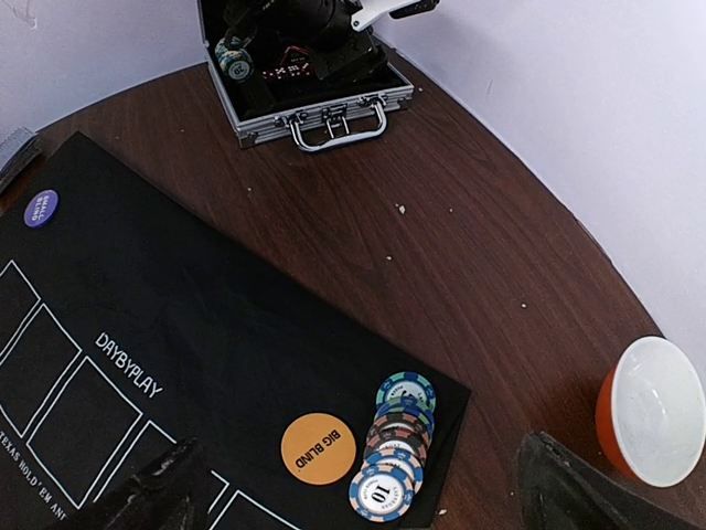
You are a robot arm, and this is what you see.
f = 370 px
Query: With depth held fixed, what translation aligns the gripper with the open metal case near 320,106? [millimeters]
Result: Left by 40 millimetres, up by 91 millimetres
Query: Please report the left/right offset of the purple disc near 40,209 from the gripper. [millimeters]
Result: Left by 333 millimetres
Query: For the gripper to line up with the purple disc near 40,209, what vertical move in the tool frame is needed? [millimeters]
Result: Up by 23 millimetres
Query: The orange disc near 318,446, left or right of the fingertips, and how much? [millimeters]
Result: Left by 27 millimetres
Query: My fingers vs the fanned chips near 397,425: how far apart, left to right? [millimeters]
Result: Right by 24 millimetres
Query: Could you work out how far sideways the hand must move to line up with the white bowl near 651,410? [millimeters]
Result: Right by 246 millimetres
